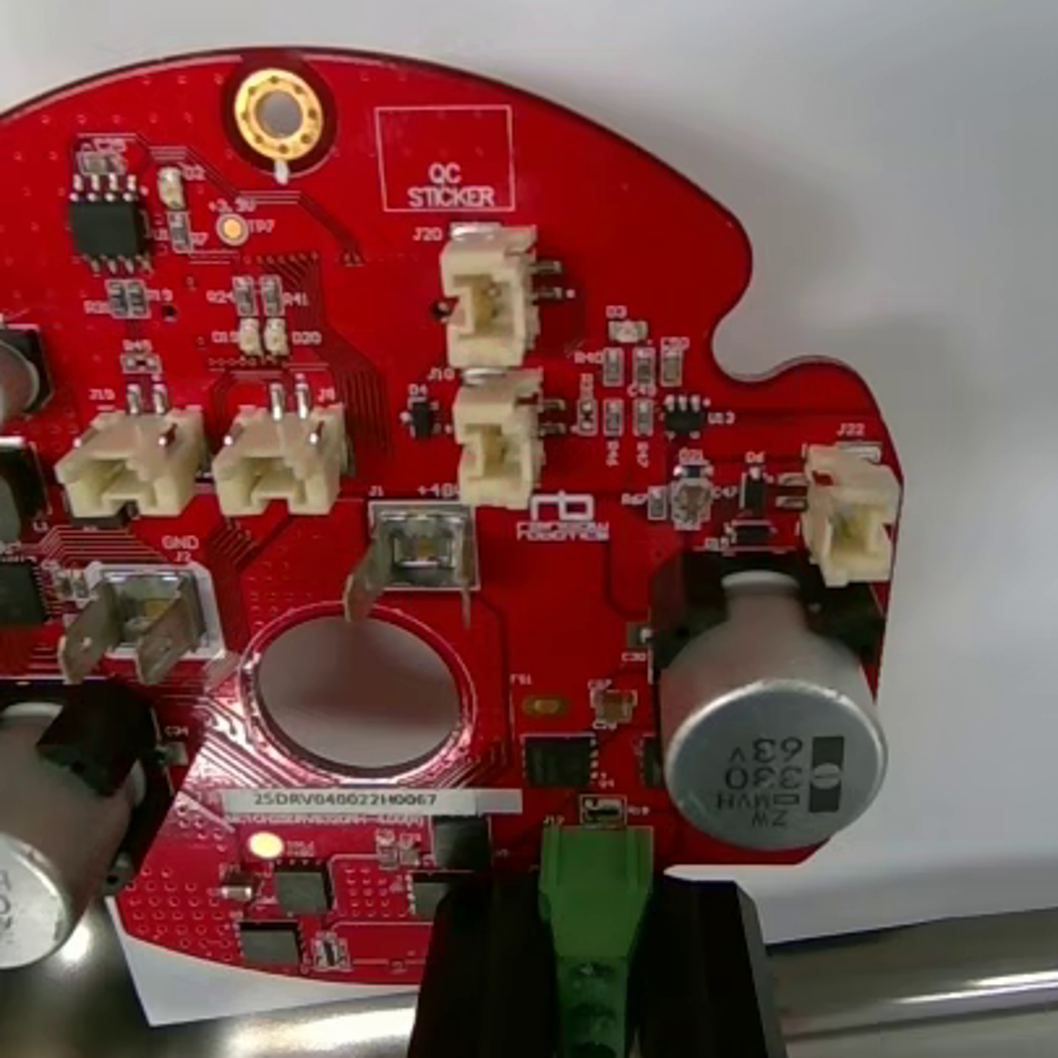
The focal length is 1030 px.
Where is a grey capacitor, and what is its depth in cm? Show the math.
Location: (730, 753)
Edges: (760, 572), (781, 851)
Size in the image = sqrt((781 - 760)^2 + (851 - 572)^2) = 280 px
True size ≈ 2.3 cm
Depth = focal length * true size / size in the image = 1030 * 2.3 / 280 = 8.5 cm
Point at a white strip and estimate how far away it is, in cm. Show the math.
Location: (338, 800)
Edges: (220, 804), (521, 804)
Size in the image = 521 - 220 = 301 px
True size ≈ 3.0 cm
Depth = focal length * true size / size in the image = 1030 * 3.0 / 301 = 10.3 cm
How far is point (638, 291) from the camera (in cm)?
8.2
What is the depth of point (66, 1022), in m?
0.13
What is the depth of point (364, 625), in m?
0.10
